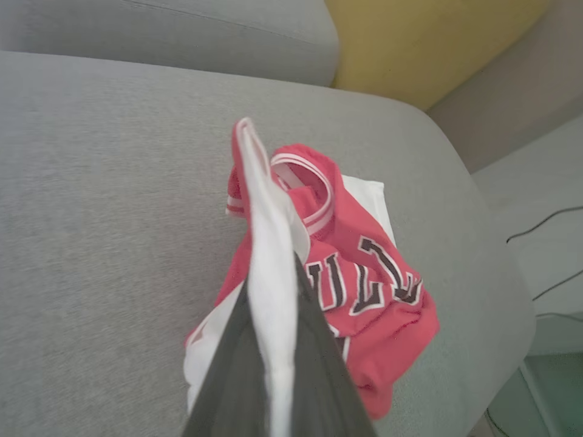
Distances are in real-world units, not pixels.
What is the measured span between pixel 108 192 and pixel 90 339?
0.342 feet

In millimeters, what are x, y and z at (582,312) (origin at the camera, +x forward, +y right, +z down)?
(813, 805, 259)

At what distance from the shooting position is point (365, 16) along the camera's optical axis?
2.084 feet

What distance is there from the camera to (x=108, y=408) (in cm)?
16.1

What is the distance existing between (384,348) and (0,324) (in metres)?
0.22

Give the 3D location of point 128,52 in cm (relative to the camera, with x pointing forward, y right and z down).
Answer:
(40.7, -22.9, -23.4)

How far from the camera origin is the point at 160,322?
0.19 m

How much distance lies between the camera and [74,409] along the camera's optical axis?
15.3 cm

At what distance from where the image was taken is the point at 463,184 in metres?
0.58

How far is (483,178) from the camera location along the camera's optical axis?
3.361 feet

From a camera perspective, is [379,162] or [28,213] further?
[379,162]

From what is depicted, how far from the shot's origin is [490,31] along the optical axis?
2.007 feet

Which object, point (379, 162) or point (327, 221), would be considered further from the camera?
point (379, 162)

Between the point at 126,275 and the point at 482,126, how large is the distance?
0.89 meters

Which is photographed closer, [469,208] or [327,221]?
[327,221]

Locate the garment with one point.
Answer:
[366,285]

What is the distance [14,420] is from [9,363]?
1.17 inches

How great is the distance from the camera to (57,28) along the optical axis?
13.95 inches
